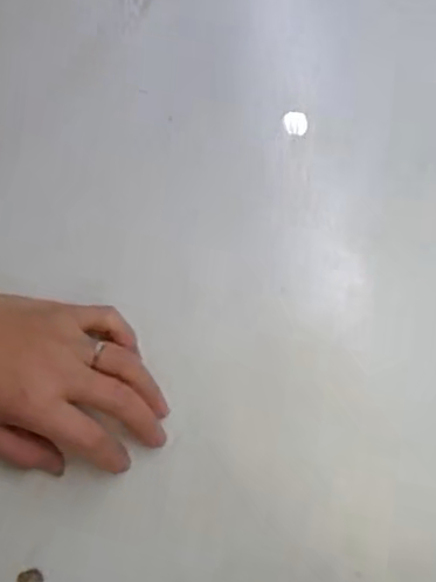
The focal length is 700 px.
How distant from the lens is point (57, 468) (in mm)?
429

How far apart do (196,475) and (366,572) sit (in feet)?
0.372

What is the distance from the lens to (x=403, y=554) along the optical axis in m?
0.441

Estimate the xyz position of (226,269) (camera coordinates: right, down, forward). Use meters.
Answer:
(0.005, -0.015, 0.466)

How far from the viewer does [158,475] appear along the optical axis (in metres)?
0.437

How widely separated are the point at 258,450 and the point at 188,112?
0.749 ft

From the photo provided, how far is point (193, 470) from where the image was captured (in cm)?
43.7

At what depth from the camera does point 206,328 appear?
0.460 m

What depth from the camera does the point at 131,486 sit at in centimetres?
43.6

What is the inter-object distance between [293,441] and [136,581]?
0.406 feet

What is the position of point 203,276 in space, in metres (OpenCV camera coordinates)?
(-0.009, -0.010, 0.467)

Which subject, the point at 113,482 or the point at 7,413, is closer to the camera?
the point at 7,413

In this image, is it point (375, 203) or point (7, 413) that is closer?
point (7, 413)

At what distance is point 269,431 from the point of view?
445mm

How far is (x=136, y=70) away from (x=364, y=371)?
256 mm

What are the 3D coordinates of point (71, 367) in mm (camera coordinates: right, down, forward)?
(-84, 44, 406)

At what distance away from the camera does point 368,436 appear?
0.450 meters

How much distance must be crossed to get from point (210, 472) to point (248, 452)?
0.084 feet

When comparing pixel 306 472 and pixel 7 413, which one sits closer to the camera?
pixel 7 413

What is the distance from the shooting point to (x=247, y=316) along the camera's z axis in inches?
18.25

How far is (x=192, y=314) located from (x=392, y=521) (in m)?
0.172
